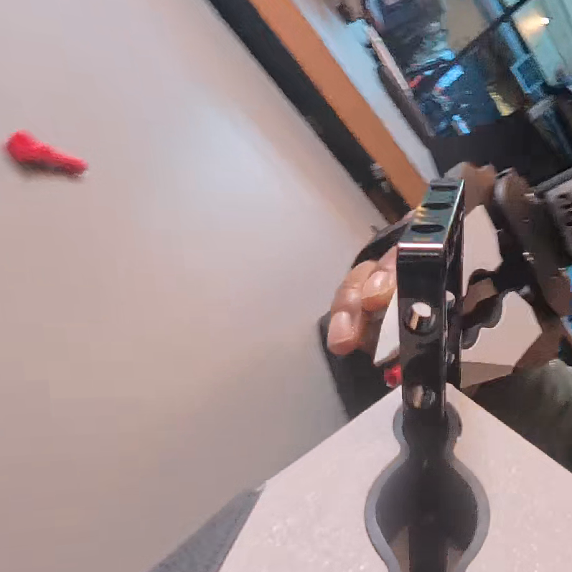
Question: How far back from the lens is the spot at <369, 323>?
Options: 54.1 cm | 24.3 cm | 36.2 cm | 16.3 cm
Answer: 24.3 cm

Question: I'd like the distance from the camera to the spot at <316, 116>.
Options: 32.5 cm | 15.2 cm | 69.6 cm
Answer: 69.6 cm

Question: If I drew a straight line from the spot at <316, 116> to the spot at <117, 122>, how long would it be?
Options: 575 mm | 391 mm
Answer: 391 mm

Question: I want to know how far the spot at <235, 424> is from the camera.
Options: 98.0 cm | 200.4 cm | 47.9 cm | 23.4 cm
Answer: 23.4 cm

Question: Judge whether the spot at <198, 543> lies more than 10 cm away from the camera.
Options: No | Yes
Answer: No

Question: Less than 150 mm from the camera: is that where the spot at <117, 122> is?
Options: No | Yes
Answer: No

